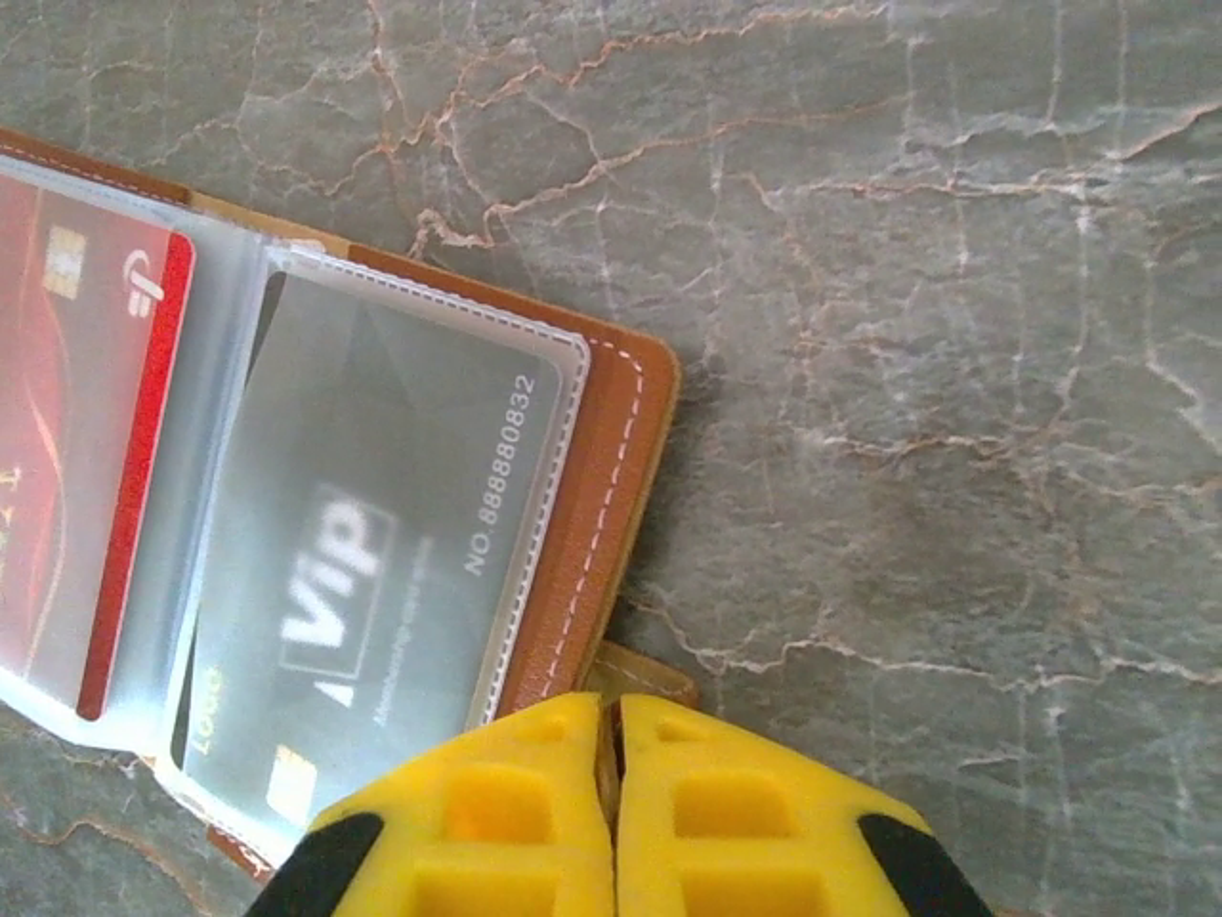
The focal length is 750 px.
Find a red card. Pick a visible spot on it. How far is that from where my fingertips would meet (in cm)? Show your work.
Where the fingertips would meet: at (621, 733), depth ≈ 9.3 cm
Red card: at (96, 281), depth ≈ 12.1 cm
Ahead = object depth - fingertip depth = 12.1 - 9.3 = 2.8 cm
Right of the fingertips ≈ -8.6 cm
Down from the fingertips ≈ -6.3 cm
Distance = √(ahead² + right² + down²) = √(2.8² + (-8.6)² + (-6.3)²) = 11.0 cm
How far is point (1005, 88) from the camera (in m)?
0.083
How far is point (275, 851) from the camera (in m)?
0.116
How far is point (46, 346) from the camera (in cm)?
12.6
